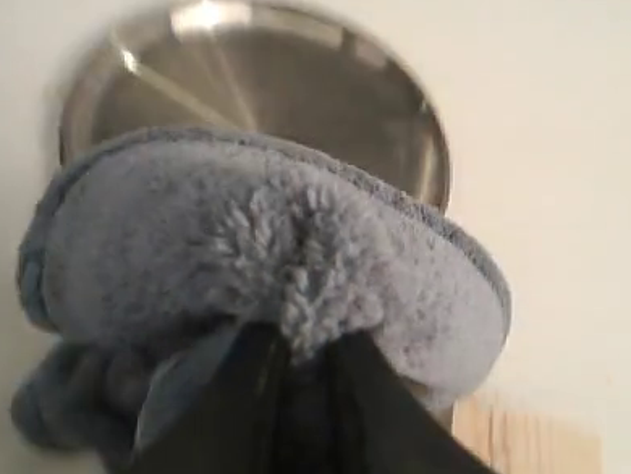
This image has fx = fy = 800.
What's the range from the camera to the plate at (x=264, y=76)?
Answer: Around 57.2 cm
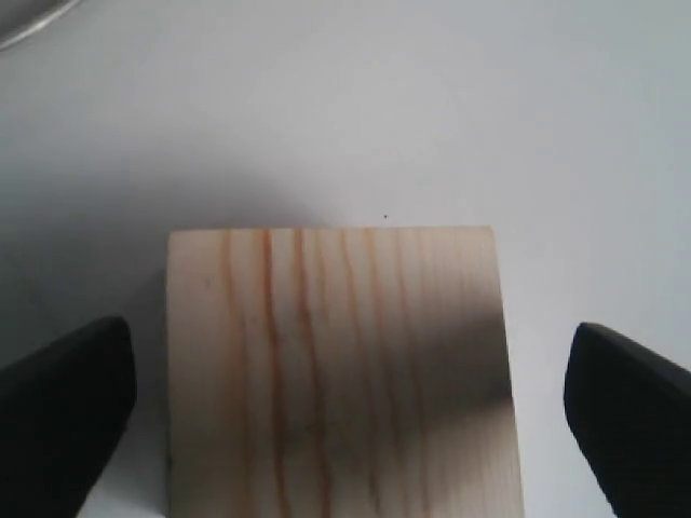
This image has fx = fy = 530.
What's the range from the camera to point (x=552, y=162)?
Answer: Around 24.1 cm
